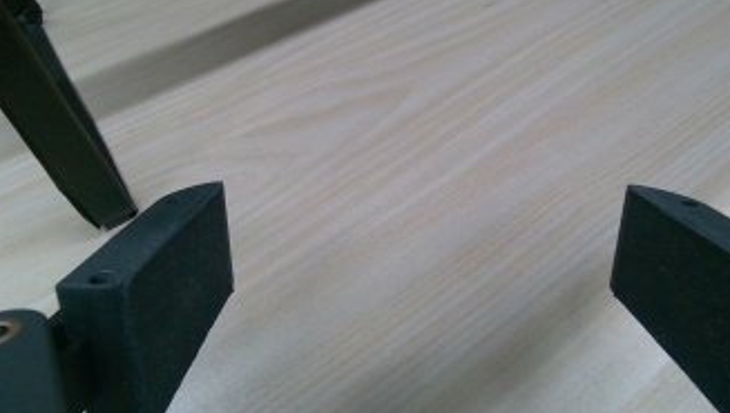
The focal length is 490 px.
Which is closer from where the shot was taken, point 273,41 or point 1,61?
point 1,61

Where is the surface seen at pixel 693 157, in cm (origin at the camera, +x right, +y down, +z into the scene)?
(10.1, -1.5, 14.4)

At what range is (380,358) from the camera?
114 mm

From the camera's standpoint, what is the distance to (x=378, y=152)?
16.0cm

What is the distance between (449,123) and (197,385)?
0.110 m

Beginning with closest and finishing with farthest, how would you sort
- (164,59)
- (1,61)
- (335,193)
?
(1,61) → (335,193) → (164,59)

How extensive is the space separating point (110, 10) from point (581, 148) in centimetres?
24.4

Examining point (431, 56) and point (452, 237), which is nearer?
point (452, 237)

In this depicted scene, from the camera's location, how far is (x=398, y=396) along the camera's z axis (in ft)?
0.353

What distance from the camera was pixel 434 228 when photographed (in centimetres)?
13.7

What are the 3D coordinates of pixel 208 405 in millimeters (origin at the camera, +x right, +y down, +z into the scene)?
(-35, 44, 111)

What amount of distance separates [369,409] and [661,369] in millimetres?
64

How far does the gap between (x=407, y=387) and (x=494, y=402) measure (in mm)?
19

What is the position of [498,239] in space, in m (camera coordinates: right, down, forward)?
(0.037, 0.009, 0.132)

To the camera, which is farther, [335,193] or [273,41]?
[273,41]

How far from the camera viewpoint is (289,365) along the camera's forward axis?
0.379ft

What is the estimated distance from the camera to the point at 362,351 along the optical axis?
4.55 inches

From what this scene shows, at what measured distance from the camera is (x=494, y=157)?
0.501ft

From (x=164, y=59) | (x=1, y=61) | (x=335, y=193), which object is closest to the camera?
(x=1, y=61)

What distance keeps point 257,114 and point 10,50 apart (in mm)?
85

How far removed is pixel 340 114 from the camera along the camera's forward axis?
0.575 ft

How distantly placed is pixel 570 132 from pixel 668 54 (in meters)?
0.064

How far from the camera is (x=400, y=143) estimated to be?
0.161 metres
